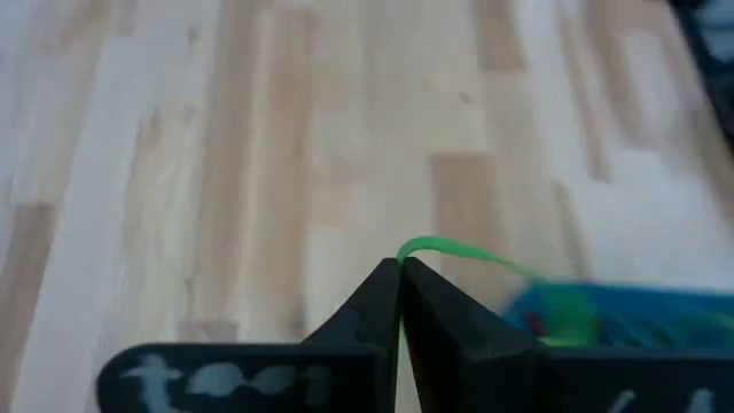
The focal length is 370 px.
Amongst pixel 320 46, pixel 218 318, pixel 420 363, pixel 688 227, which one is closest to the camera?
pixel 420 363

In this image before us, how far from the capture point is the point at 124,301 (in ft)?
0.771

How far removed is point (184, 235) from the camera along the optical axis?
0.251 metres

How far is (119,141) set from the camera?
0.275m

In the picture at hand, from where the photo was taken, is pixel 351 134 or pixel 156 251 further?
pixel 351 134

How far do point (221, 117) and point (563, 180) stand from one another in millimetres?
260

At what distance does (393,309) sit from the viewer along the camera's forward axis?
7.3 cm

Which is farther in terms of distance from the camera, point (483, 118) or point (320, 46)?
point (320, 46)

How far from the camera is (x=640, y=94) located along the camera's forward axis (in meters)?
0.299

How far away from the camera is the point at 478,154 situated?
27.6 cm

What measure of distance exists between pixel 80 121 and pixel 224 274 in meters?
0.172

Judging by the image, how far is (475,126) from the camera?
28.4 cm

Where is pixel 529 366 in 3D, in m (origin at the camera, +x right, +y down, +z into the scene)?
(0.017, 0.017, 0.040)

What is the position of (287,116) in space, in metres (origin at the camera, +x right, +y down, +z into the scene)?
(-0.063, -0.072, 0.286)

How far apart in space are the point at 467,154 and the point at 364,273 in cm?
11.7

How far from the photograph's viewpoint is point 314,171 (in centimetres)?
26.9
